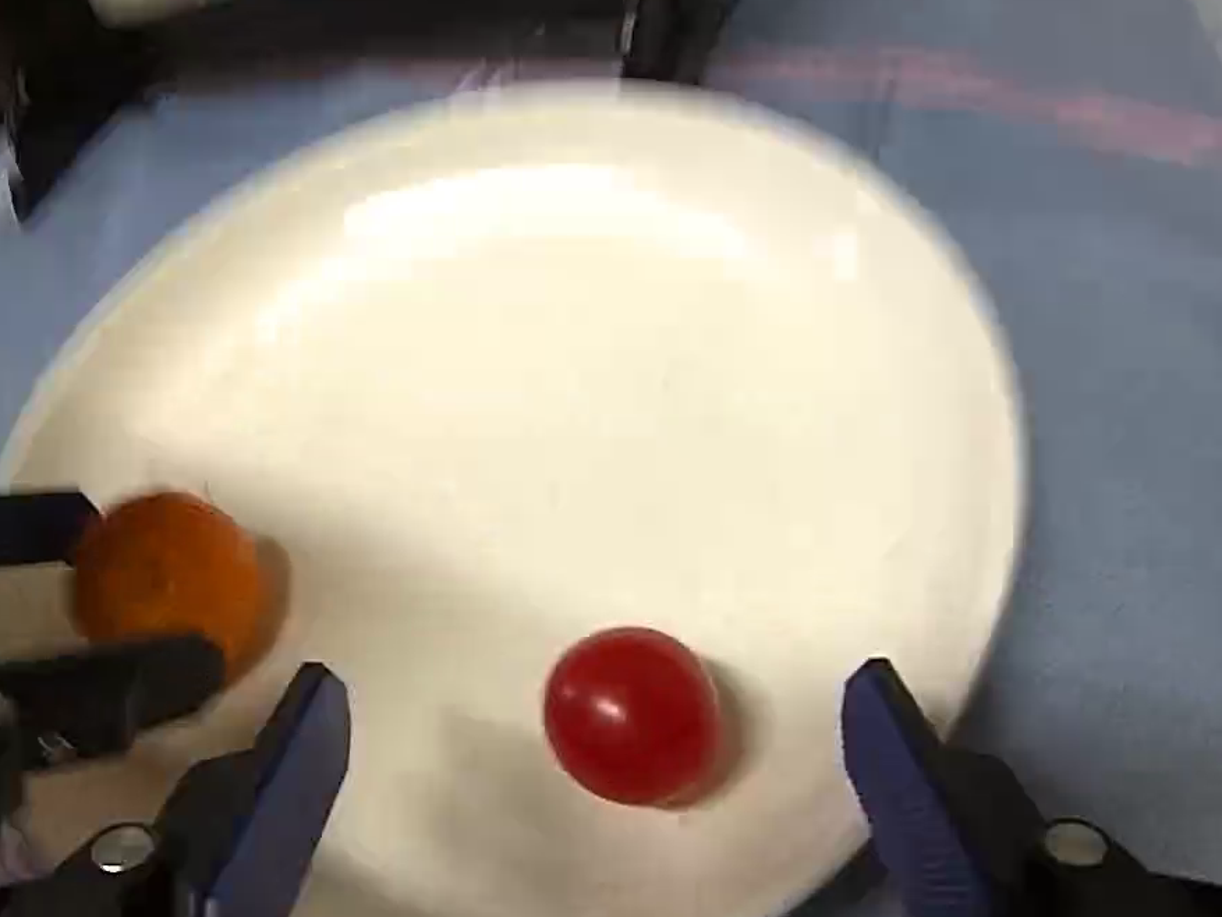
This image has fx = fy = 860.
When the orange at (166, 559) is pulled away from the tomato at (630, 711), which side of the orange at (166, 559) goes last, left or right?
right
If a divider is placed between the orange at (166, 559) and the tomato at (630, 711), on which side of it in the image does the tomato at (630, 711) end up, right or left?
right
